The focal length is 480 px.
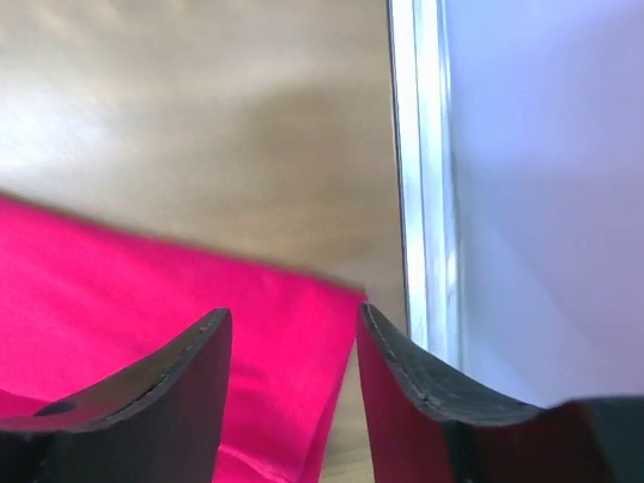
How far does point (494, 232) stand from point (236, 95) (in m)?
0.120

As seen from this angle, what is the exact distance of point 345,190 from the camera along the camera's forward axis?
0.210m

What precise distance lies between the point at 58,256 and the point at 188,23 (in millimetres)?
112

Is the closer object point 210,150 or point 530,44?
point 530,44

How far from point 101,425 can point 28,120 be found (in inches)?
6.98

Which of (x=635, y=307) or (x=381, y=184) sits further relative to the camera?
(x=381, y=184)

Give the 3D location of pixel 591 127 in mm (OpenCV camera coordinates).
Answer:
(78, -33, 138)

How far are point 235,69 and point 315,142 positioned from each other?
1.75 inches

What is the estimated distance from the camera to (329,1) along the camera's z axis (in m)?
0.192

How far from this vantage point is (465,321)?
0.739 feet

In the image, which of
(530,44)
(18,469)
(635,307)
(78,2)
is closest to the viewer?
(18,469)

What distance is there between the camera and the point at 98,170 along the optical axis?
19.9 centimetres

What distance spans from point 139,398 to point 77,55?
6.50 inches

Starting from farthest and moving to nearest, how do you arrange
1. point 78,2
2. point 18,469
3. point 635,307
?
point 78,2 > point 635,307 > point 18,469

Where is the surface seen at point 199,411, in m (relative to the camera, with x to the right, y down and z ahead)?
(-0.028, 0.038, 0.105)

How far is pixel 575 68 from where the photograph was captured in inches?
5.51

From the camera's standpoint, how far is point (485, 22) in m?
0.176

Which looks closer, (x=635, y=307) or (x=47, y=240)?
(x=635, y=307)

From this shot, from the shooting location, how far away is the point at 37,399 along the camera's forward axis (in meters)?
0.213

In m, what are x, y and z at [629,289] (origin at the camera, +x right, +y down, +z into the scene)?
(0.087, 0.014, 0.136)

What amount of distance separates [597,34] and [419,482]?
127 mm

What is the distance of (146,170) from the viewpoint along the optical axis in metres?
0.201

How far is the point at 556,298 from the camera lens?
16.4 cm
